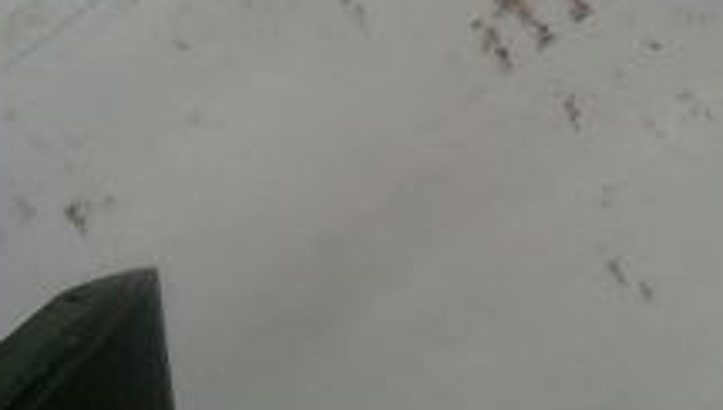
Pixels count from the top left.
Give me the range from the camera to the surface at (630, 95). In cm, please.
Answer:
20.0 centimeters
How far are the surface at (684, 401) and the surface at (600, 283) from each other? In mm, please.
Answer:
44 millimeters
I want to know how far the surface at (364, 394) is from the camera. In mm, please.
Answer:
204 millimeters
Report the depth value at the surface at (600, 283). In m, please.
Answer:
0.202 meters
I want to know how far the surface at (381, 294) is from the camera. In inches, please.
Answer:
8.0 inches
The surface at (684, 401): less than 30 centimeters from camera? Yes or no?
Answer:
yes
